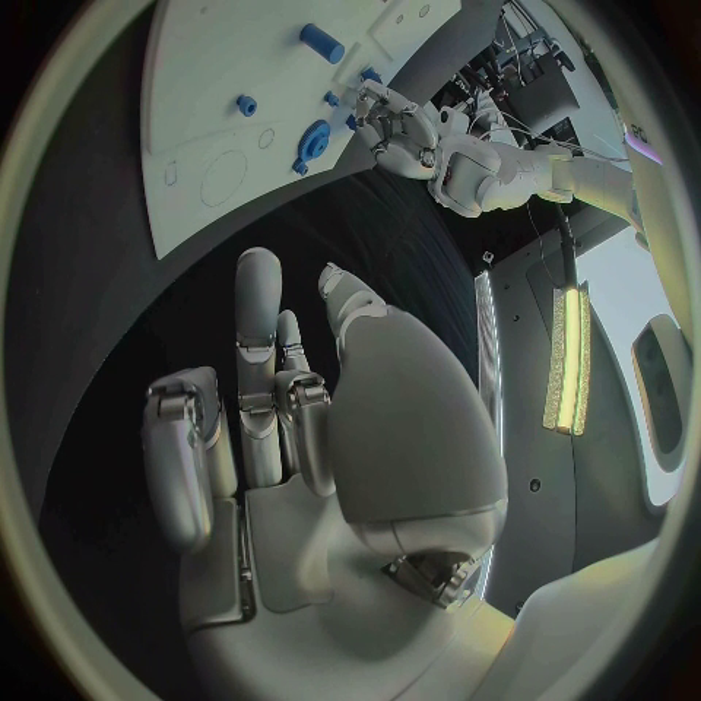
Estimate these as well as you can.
| the spot at pixel [267, 170] camera distance | 22.5 cm |
| range the spot at pixel [485, 267] to the spot at pixel [257, 170] | 355.9 cm |
| farther item, the spot at pixel [485, 267] vs the spot at pixel [300, 154] | the spot at pixel [485, 267] |
| depth reading for the spot at pixel [257, 170] | 20.8 cm |
| greater camera distance (the spot at pixel [281, 161], the spot at pixel [497, 253]) | the spot at pixel [497, 253] |
| the spot at pixel [485, 253] distance from viewpoint | 252.3 cm |
| the spot at pixel [300, 154] distance from the spot at pixel [267, 170] | 5.8 cm |
